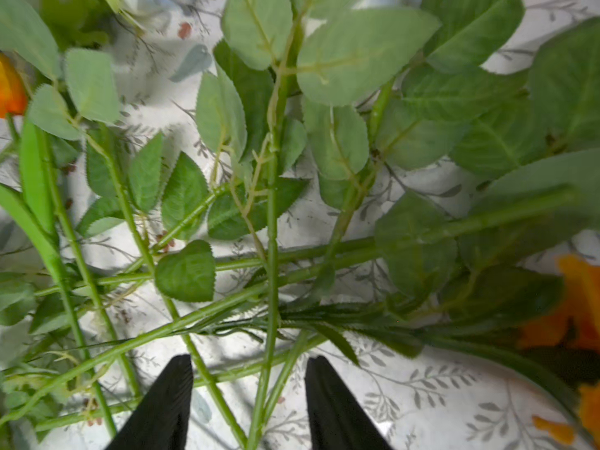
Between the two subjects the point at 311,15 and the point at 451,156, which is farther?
the point at 451,156

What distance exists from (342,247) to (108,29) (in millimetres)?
223

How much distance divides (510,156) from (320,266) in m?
0.089

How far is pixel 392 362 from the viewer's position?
0.153 m

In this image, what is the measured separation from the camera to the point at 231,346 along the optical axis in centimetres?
16.4

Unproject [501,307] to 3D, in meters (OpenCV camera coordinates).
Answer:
(0.075, 0.029, 0.123)

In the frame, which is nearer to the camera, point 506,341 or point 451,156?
point 506,341

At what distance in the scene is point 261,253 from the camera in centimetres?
15.3

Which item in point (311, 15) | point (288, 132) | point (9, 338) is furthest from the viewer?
point (9, 338)

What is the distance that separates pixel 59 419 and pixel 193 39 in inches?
10.13

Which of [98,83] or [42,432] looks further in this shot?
[42,432]

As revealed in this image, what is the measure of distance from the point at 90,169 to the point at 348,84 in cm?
18.0

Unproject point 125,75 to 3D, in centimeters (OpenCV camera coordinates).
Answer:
(-12.8, -10.2, 18.0)

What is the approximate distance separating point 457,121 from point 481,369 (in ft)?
0.353

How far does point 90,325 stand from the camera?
0.178 m

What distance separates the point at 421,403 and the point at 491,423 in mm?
28

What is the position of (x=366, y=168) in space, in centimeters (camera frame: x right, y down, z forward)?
(3.0, -2.5, 13.6)

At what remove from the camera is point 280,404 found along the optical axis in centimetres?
15.9

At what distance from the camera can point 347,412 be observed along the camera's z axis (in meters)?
0.076

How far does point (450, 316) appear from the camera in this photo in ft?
0.448

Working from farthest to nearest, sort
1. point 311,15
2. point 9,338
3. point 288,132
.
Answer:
point 9,338 > point 288,132 > point 311,15

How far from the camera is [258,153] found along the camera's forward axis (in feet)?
0.409

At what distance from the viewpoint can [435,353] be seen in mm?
151
